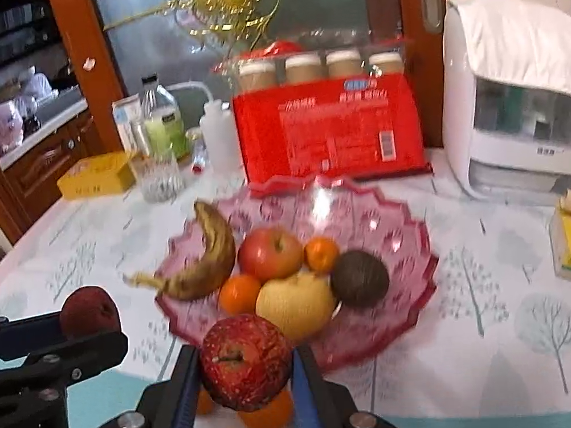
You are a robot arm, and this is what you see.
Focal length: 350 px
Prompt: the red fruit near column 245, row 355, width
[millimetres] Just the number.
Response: 29

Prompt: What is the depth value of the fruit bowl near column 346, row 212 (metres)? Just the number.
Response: 0.403

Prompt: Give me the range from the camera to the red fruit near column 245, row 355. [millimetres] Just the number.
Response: 103

